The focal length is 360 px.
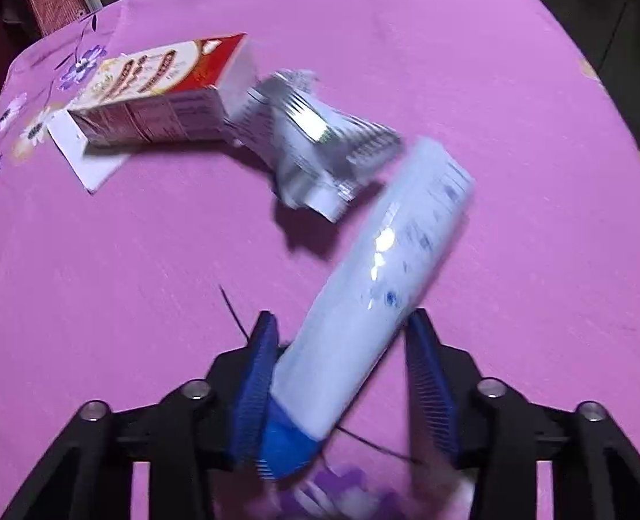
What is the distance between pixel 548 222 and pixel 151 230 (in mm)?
182

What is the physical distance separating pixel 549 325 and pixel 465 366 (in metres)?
0.057

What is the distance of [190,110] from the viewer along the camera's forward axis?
15.5cm

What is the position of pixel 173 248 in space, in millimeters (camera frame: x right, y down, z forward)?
(-66, -5, 152)

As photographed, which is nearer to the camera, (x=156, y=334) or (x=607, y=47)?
(x=156, y=334)

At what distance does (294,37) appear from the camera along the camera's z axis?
0.208m

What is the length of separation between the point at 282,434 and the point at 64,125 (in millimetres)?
268

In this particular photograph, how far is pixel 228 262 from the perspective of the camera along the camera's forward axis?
145 millimetres

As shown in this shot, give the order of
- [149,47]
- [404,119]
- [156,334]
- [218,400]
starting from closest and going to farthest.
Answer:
[218,400]
[156,334]
[404,119]
[149,47]

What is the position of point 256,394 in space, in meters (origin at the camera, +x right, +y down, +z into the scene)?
(-0.017, 0.037, 0.091)

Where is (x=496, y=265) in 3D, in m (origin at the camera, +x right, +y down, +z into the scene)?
(0.070, 0.003, 0.129)

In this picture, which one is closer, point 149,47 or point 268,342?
point 268,342

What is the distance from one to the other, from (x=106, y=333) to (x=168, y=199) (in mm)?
72

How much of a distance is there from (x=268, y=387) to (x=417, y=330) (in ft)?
0.161

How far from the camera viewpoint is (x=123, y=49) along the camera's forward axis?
24.5cm

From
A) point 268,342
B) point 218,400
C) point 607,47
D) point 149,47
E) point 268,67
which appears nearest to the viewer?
point 218,400

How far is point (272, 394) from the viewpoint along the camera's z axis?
0.361ft

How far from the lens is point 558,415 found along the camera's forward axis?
0.067 meters

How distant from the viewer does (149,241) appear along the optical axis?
0.155 meters

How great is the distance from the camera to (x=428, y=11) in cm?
20.6

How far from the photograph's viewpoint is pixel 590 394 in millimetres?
101

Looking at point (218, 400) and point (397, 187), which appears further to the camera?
point (397, 187)

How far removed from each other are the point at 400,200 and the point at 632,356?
0.398 feet
